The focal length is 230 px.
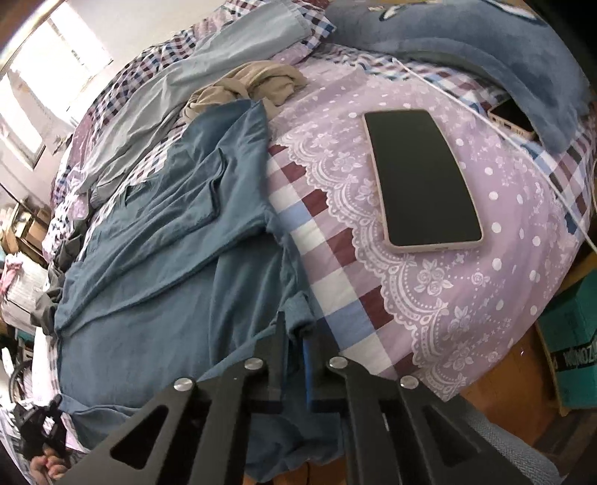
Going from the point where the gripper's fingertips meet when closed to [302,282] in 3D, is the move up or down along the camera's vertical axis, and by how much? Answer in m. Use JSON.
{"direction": "up", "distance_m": 0.021}

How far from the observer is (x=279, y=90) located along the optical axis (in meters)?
0.32

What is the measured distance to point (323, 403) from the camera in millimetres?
66

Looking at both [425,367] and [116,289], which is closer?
[425,367]

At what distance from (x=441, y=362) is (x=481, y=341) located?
41 millimetres

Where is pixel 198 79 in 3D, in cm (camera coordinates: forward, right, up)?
(49.3, -29.3, 54.9)

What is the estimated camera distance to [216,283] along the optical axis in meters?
0.16

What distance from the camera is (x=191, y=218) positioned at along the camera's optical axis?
0.709 feet

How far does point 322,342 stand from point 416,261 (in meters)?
0.10

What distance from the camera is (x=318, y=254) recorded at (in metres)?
0.16

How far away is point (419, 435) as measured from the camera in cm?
4.2

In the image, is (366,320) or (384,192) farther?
(384,192)

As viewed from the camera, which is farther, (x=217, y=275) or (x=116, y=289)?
(x=116, y=289)

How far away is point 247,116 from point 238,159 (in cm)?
8.3

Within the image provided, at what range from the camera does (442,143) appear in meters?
0.16

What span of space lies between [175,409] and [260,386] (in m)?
0.03

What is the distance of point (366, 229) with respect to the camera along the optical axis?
0.533 ft

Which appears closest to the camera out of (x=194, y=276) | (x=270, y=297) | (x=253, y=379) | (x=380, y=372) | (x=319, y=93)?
(x=253, y=379)

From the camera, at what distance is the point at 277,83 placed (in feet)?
1.04

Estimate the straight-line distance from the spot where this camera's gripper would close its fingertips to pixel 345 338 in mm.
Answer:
34

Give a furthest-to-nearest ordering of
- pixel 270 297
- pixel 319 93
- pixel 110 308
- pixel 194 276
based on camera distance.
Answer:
pixel 319 93
pixel 110 308
pixel 194 276
pixel 270 297

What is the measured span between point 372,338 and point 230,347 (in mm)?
95

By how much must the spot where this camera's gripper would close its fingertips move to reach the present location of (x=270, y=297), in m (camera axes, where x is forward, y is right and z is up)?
(0.020, -0.017, 0.011)

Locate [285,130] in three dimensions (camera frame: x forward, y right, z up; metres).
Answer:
(0.265, -0.012, 0.167)

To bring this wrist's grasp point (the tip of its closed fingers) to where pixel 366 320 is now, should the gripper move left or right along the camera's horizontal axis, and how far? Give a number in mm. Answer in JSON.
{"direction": "right", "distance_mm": 45}

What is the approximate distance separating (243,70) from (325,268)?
16.38 inches

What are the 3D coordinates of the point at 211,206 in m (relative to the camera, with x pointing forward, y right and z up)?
(0.207, -0.080, 0.051)
